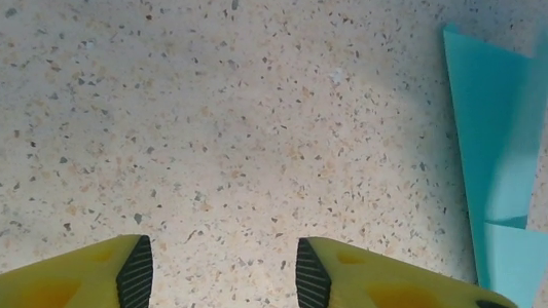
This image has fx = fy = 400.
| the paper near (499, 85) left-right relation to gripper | right |
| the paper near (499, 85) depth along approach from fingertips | 153 mm |
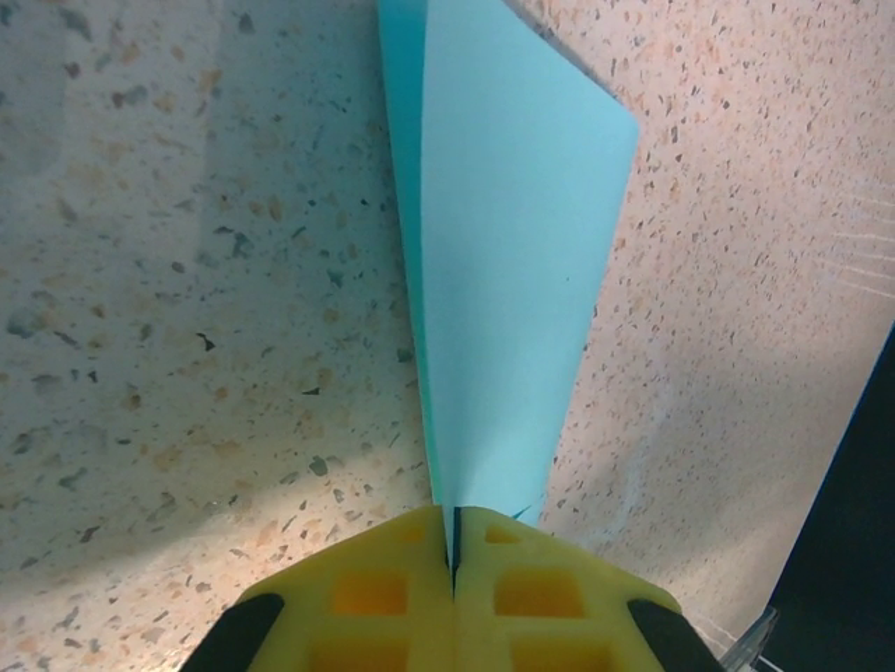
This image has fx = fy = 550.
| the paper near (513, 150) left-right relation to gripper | right |
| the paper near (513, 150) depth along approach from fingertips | 43 mm |
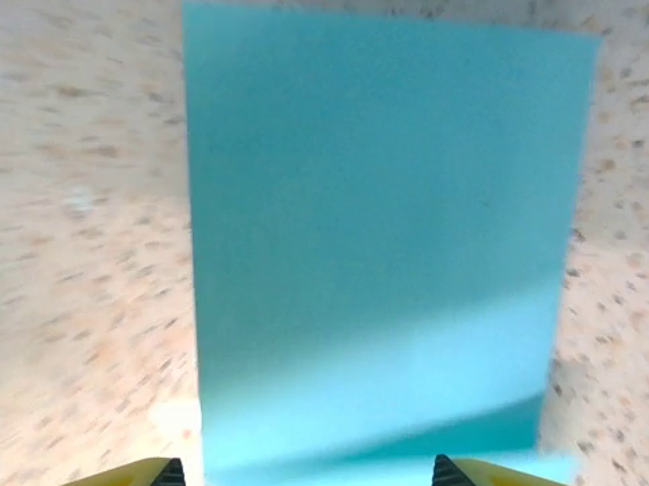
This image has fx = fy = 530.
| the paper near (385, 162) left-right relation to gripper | right |
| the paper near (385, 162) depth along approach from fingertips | 76 mm |
